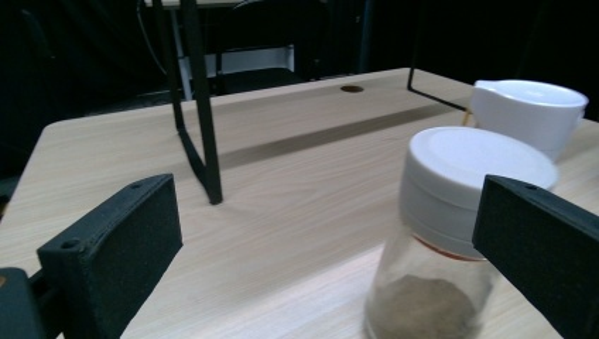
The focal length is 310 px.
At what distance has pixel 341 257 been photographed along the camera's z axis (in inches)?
10.55

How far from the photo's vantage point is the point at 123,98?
2228 mm

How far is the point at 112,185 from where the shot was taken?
355mm

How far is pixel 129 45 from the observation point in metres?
2.12

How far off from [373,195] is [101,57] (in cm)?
235.8

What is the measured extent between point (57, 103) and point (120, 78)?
77.6 centimetres

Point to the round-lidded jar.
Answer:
(452, 233)

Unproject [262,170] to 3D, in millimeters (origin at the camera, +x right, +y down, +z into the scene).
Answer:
(-46, 1, 392)

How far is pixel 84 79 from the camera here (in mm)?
2053

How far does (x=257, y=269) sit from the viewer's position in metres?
0.26

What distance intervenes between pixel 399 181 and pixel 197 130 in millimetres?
321

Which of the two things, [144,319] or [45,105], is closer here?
[144,319]

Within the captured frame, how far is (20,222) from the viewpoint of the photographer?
11.90 inches

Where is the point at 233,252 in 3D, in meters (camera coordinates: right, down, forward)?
(-0.057, 0.074, 0.273)

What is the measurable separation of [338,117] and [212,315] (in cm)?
41.5

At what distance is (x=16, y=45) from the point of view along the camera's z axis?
4.229ft

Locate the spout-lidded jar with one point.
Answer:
[526, 113]

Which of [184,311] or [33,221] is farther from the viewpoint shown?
[33,221]

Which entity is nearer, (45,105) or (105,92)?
(45,105)
